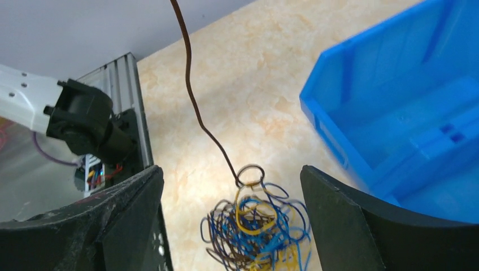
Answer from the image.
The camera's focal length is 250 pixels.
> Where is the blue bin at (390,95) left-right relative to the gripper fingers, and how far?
right: 22.5 centimeters
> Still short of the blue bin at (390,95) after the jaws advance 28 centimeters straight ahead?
no
